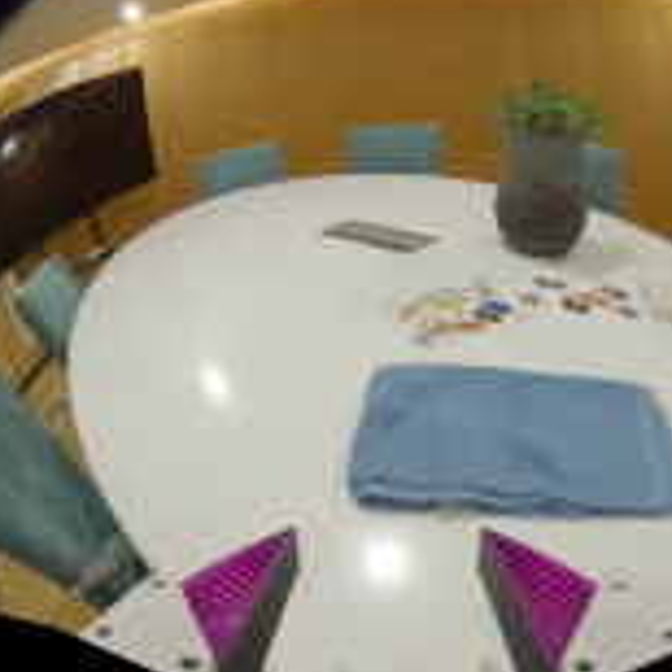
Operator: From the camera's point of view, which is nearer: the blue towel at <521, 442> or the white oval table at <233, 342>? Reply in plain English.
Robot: The blue towel.
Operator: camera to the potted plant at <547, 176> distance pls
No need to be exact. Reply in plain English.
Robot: Estimated at 60 centimeters.
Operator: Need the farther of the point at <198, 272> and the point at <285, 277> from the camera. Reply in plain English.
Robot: Probably the point at <198, 272>.
